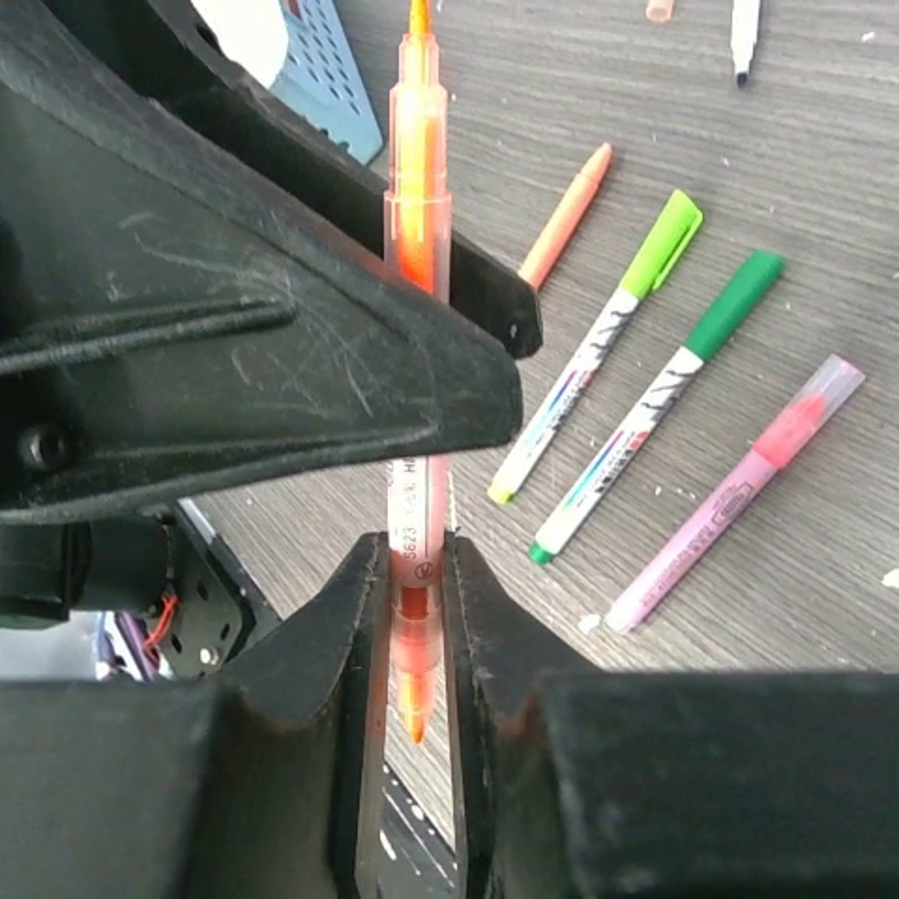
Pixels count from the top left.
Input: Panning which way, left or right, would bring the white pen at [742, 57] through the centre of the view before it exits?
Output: Right
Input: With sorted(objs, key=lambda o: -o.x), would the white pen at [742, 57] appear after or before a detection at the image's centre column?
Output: Before
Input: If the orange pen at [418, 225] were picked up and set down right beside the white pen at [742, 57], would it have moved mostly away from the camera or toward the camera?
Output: Away from the camera
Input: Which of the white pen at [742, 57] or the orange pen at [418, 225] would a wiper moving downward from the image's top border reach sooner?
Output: The white pen
